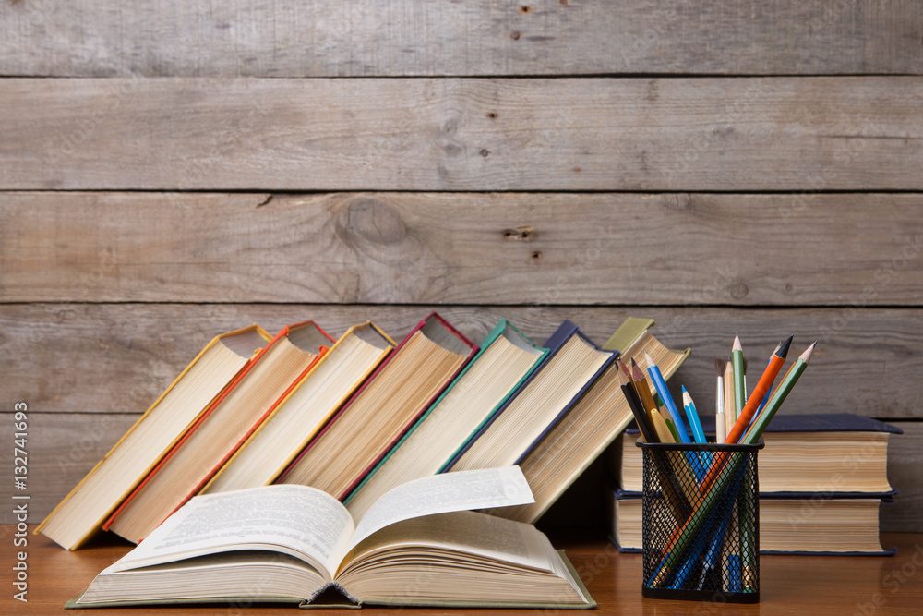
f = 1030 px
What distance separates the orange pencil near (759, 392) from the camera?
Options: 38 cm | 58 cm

58 cm

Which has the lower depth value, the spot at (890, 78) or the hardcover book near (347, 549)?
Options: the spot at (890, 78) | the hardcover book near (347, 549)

the hardcover book near (347, 549)

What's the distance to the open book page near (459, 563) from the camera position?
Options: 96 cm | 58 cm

58 cm

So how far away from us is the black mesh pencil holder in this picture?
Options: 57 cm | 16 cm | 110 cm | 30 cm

57 cm

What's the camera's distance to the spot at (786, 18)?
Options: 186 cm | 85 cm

85 cm

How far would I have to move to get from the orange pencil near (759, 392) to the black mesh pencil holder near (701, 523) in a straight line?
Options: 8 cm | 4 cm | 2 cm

8 cm

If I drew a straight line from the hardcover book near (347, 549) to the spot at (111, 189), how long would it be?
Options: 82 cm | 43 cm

43 cm

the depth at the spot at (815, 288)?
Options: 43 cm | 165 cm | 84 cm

84 cm

